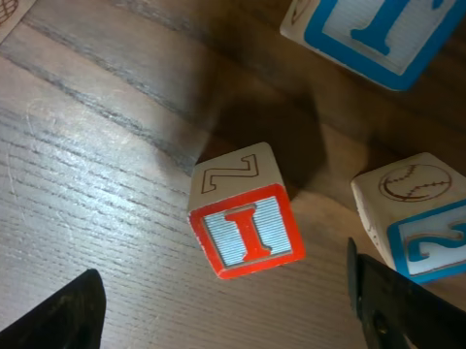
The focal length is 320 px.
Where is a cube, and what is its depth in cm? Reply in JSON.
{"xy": [241, 217], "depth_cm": 9.3}
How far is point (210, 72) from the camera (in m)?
0.10
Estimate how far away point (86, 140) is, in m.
0.11
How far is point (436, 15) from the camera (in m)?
0.07
